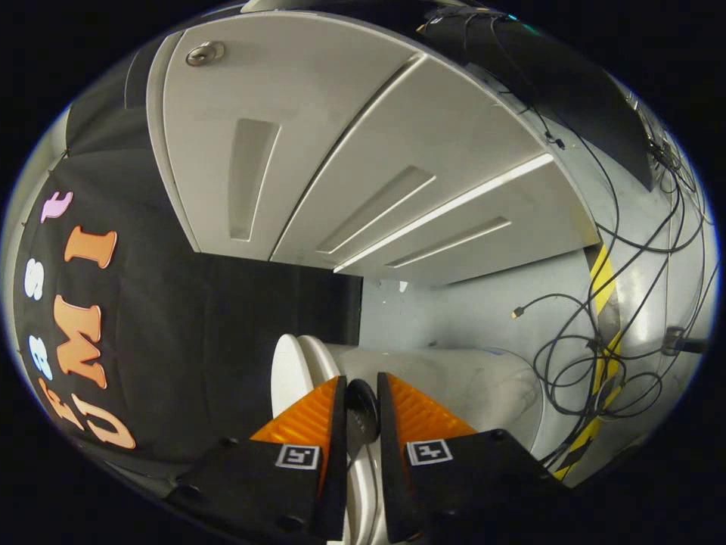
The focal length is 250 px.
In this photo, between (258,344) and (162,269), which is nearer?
(162,269)

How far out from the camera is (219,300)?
2.648 feet

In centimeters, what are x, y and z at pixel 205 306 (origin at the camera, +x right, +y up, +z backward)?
(-58.1, -13.9, -77.4)

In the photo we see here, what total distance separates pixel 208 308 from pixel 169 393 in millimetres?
473

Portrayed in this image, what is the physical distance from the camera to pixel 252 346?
869 mm

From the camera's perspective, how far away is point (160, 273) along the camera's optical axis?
683 mm

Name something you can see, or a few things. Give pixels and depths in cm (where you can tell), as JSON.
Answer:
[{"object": "black cloth wall", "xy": [231, 334], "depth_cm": 82.4}, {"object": "toilet lid", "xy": [288, 371]}, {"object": "lit strip", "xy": [449, 207]}]

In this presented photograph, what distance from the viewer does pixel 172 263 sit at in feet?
2.334

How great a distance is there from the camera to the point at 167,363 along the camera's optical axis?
0.663 meters

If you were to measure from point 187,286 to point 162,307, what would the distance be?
0.139 metres

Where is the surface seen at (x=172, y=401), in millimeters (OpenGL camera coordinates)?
(-781, -595, -646)

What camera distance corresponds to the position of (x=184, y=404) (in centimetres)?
67.6

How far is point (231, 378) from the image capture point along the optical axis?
0.808 meters

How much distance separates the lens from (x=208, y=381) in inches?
29.56

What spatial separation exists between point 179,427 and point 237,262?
907 mm

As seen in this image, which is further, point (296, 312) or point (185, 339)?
point (296, 312)

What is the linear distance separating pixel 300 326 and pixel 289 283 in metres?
0.212
